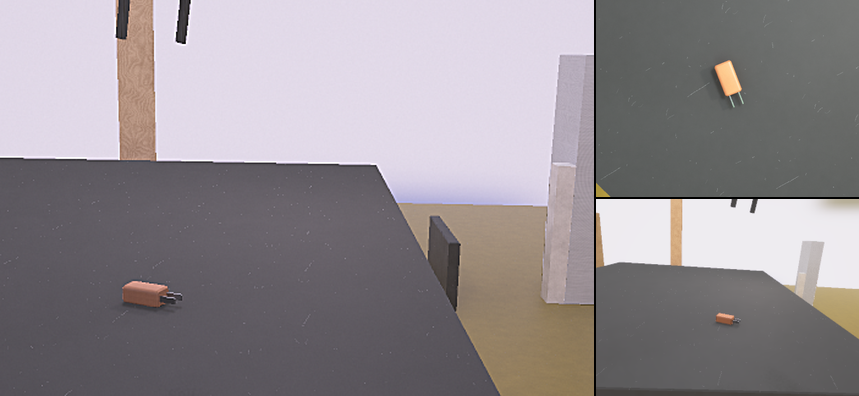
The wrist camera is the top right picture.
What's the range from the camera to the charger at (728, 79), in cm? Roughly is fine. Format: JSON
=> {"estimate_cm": 33}
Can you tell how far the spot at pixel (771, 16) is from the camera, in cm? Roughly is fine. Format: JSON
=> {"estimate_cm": 34}
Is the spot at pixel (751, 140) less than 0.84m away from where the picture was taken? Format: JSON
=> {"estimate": true}
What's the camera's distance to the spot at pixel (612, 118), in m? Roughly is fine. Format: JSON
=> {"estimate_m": 0.35}
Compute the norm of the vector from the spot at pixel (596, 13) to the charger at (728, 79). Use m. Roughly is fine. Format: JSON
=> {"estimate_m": 0.20}
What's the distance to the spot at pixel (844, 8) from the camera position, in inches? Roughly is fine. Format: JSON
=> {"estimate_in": 13}
